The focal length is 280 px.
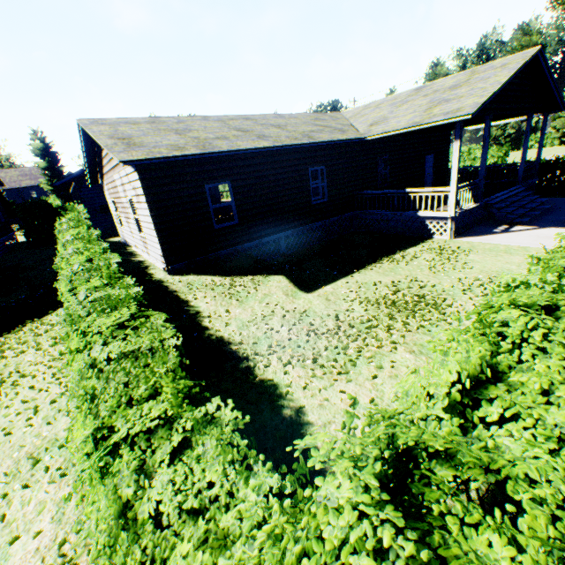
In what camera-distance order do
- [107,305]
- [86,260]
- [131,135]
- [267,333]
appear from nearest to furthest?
[107,305] < [267,333] < [86,260] < [131,135]

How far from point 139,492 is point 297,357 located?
154 inches

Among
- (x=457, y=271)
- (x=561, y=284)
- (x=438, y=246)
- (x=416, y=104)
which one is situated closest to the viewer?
(x=561, y=284)

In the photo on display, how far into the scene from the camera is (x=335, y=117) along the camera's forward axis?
17234 millimetres

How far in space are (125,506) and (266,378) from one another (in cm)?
327

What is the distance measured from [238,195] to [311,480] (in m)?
9.71

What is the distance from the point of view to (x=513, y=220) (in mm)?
12289

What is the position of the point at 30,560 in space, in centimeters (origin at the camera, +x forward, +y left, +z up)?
(318, 284, -313)

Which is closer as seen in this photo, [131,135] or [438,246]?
[131,135]

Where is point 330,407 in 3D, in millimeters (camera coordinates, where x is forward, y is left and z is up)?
(4566, -778, -2019)

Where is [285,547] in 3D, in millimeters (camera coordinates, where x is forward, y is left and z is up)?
(1341, -15, -1259)

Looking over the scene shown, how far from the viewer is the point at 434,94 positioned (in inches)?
506

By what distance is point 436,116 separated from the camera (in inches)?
414

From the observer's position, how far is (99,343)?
13.5 ft

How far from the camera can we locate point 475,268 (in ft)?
28.5

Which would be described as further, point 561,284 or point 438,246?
point 438,246

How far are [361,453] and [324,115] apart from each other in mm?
20176

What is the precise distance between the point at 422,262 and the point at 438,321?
4028mm

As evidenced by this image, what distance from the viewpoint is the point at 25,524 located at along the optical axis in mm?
3547

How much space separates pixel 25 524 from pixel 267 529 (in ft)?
13.9

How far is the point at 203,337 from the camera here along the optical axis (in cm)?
692

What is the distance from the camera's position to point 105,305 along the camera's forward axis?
17.8 feet

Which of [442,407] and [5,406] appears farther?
[5,406]
